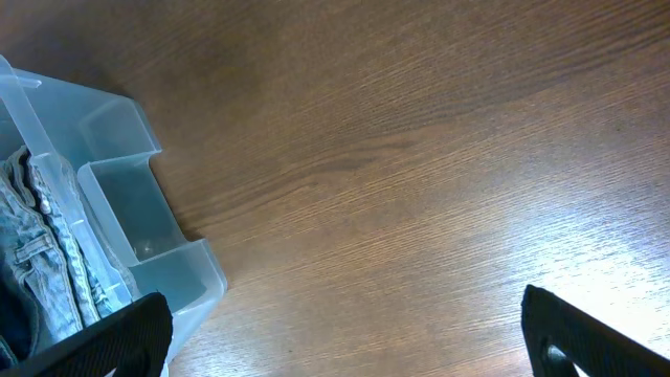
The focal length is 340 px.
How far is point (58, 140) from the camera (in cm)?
24.9
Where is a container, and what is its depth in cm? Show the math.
Location: (108, 160)
Edge pixels: (21, 70), (210, 310)
Size in pixels = √((210 − 21)² + (310 − 70)²) = 305 px
Real size ≈ 25.7 cm
Distance from the camera = focal length × real size ÷ size in pixels = 340 × 25.7 ÷ 305 = 28.6 cm
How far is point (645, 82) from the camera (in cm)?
26.7
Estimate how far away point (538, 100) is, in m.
0.284
